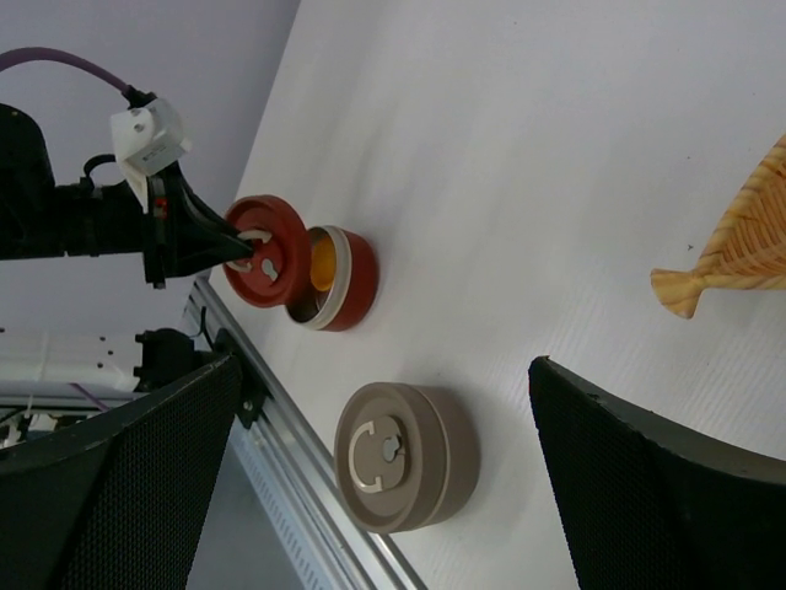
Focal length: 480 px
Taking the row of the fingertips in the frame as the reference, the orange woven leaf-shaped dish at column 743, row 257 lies above it.
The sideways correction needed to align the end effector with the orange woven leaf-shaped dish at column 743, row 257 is 0.181 m to the right.
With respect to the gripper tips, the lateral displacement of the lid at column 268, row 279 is 0.120 m to the left.
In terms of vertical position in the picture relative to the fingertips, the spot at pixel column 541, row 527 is further down.
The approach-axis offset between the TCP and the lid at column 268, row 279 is 0.243 m.
